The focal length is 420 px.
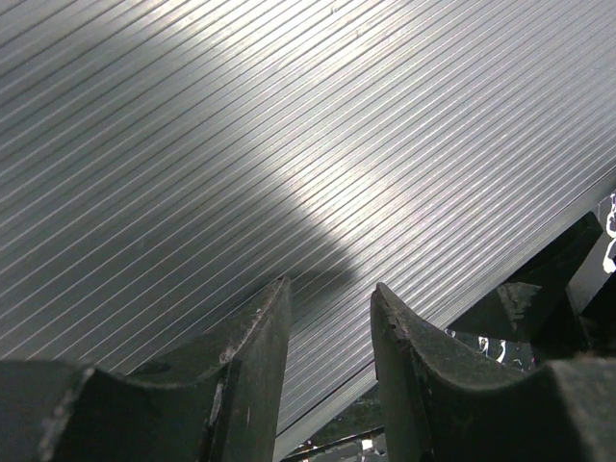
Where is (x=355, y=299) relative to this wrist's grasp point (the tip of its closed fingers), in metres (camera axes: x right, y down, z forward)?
(0.012, 0.008, 0.012)

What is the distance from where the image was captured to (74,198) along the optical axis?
0.12 m

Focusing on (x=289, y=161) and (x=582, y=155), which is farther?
(x=582, y=155)

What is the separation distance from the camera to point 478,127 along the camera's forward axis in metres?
0.15

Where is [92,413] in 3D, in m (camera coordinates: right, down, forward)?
(-0.019, 0.016, 0.038)

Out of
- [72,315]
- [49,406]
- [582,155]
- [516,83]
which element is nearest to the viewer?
[49,406]

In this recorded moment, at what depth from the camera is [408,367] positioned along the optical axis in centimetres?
7.4

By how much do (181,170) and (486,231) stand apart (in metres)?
0.12

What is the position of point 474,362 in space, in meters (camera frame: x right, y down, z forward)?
(0.030, 0.023, 0.072)

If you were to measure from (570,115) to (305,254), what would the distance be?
0.12 metres

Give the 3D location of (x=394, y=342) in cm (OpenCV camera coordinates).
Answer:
(1.9, 2.4, 8.9)

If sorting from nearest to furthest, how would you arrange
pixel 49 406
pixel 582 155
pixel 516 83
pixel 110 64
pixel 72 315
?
1. pixel 49 406
2. pixel 110 64
3. pixel 72 315
4. pixel 516 83
5. pixel 582 155

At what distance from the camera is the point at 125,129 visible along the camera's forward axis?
11.7cm

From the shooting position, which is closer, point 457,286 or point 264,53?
point 264,53

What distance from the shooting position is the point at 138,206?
0.410 ft

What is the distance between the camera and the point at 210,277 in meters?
0.14

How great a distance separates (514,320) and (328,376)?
0.16 m

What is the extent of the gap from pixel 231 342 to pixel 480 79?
0.12 metres

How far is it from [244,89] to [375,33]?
45 mm

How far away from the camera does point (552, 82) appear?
0.517 ft

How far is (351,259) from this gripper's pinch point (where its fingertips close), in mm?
14

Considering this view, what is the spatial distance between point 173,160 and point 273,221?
36 mm

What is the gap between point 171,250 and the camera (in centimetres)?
13.3

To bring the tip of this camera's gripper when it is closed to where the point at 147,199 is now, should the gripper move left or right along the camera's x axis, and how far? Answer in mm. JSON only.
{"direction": "left", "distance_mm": 54}

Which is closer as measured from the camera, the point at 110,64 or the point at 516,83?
the point at 110,64

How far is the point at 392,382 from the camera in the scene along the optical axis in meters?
0.09

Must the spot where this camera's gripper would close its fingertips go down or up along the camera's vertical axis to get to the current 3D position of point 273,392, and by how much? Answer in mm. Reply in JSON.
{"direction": "down", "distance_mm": 26}
